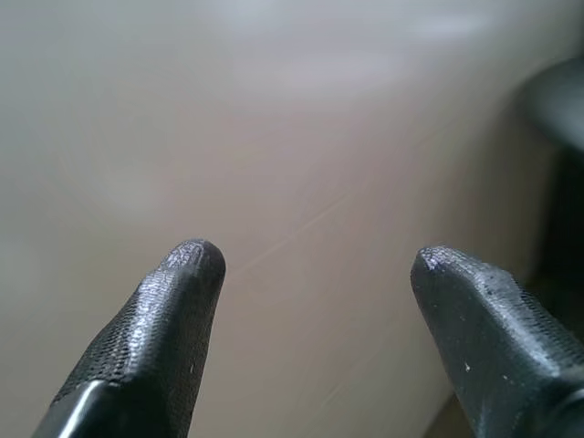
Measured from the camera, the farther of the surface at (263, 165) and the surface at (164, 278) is the surface at (263, 165).
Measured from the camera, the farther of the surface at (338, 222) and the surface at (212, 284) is the surface at (338, 222).
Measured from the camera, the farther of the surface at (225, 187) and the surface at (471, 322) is the surface at (225, 187).
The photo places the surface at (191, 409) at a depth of 7 cm.
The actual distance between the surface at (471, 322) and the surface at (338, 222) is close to 30 cm.
